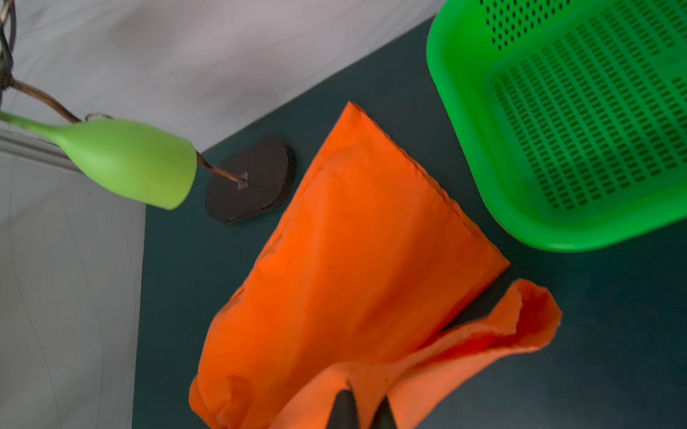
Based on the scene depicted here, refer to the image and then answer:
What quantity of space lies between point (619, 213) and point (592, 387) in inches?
6.13

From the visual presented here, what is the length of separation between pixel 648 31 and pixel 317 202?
384 mm

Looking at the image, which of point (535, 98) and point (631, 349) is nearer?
point (631, 349)

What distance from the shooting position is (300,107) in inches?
22.05

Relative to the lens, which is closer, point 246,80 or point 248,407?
point 248,407

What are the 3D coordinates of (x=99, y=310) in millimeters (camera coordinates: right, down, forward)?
(-527, 194, 670)

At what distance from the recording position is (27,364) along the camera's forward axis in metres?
0.554

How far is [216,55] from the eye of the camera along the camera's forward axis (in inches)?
19.41

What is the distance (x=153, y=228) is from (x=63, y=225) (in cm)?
16.5

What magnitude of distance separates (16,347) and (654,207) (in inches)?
35.05

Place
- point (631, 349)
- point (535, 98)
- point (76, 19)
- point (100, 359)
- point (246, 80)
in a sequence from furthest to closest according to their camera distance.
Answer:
point (100, 359), point (246, 80), point (76, 19), point (535, 98), point (631, 349)

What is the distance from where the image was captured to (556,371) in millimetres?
287

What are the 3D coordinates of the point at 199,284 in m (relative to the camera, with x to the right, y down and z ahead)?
(-0.271, 0.124, 0.589)

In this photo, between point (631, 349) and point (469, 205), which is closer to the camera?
point (631, 349)

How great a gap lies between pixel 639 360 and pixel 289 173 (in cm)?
46.4

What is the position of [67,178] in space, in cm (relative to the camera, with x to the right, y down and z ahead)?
(-60.1, -7.2, 69.5)

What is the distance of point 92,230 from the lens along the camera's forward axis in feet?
2.319

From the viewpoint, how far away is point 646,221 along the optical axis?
0.683ft

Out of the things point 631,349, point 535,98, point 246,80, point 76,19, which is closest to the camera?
point 631,349

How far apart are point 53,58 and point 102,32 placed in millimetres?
98

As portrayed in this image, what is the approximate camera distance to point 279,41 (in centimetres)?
47.9

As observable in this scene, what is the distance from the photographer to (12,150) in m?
0.627

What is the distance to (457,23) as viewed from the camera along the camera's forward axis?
33.2 centimetres
